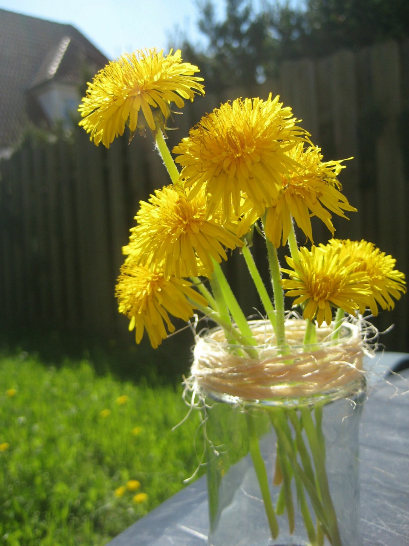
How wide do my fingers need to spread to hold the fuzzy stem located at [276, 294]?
0.3 cm
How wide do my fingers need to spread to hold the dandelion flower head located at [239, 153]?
4.3 cm
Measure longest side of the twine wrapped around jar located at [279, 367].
6.2 cm
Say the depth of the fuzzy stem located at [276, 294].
28.4 cm
